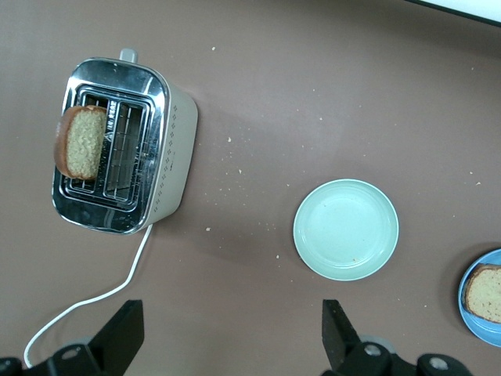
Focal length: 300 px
As seen from the camera, a string stretched from the gripper to the toaster would run in which direction, left or right? left
With the camera turning leftward, would whatever is at the centre of the current view leave the shot later or earlier than the toaster? earlier
